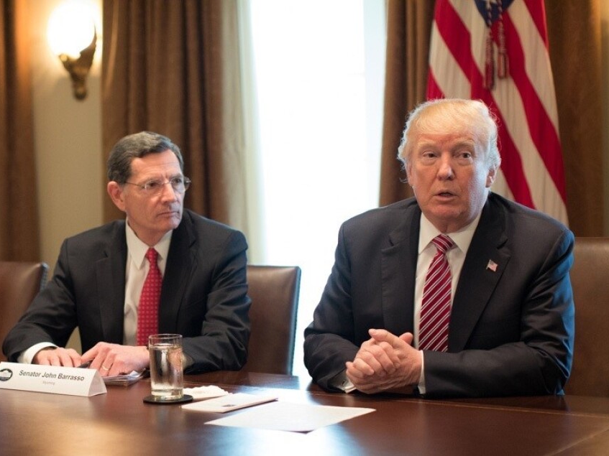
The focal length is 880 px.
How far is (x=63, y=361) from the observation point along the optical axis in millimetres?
2648

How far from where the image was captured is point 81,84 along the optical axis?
518cm

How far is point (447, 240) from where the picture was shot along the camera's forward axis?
259 cm

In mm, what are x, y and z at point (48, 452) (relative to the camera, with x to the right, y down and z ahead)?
(-471, 414, 1616)

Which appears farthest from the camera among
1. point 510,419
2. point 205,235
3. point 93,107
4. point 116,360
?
point 93,107

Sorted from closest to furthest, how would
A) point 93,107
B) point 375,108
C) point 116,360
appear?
point 116,360 < point 375,108 < point 93,107

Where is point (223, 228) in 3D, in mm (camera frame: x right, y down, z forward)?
(-299, 3, 3235)

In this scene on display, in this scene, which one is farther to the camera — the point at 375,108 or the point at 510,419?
the point at 375,108

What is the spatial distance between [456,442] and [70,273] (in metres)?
1.97

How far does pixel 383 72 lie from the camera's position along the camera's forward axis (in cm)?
439

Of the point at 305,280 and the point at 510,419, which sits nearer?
the point at 510,419

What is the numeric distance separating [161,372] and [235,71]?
9.15 feet

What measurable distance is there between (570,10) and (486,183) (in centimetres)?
146

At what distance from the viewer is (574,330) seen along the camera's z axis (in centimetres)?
259

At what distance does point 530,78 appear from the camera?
11.5ft

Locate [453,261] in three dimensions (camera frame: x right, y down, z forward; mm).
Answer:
(438, 99, 2588)

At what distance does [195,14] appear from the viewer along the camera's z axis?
459cm

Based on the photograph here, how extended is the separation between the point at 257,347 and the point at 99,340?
0.58 meters

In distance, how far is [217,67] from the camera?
4.58m

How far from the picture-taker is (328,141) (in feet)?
15.1

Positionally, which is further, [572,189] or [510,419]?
[572,189]

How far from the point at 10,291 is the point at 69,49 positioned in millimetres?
2024

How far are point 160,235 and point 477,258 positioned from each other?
4.07ft
